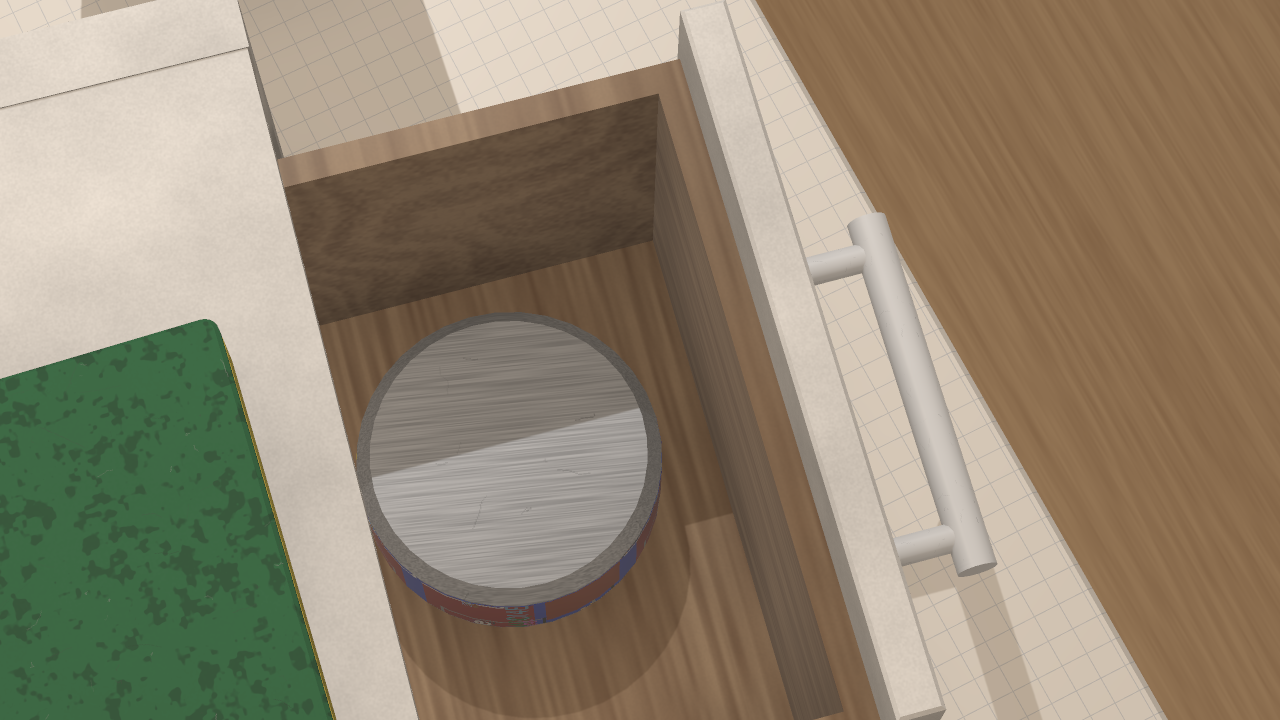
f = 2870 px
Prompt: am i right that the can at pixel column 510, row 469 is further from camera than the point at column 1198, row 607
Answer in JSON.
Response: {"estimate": false}

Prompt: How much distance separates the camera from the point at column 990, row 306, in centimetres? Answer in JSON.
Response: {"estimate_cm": 176.4}

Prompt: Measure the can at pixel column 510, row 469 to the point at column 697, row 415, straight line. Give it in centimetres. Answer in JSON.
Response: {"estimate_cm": 6.9}

